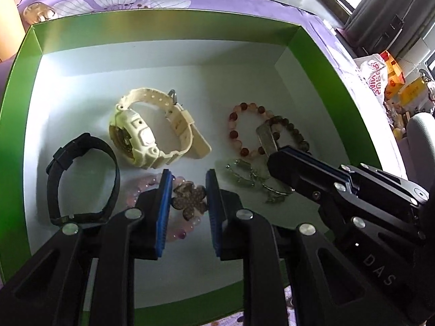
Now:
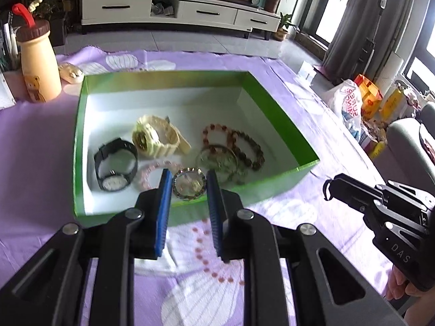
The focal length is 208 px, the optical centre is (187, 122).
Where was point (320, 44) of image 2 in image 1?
[343, 6]
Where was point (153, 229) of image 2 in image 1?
on the gripper
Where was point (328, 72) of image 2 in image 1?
[350, 37]
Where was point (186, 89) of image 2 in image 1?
[203, 41]
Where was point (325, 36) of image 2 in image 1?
[350, 0]
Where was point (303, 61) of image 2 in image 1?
[324, 19]
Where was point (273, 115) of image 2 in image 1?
[336, 104]
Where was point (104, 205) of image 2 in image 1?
hidden
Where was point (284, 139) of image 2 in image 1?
[345, 146]
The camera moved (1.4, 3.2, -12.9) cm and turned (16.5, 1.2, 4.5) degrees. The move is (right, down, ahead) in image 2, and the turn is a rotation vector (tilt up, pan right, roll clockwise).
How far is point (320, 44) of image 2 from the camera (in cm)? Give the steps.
In image 1: (343, 6)
Lens distortion: too large to triangulate
Depth by eye ~ 230.4 cm
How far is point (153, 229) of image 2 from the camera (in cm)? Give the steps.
In image 1: it moves with the camera, so can't triangulate
Depth by eye ~ 7.4 cm
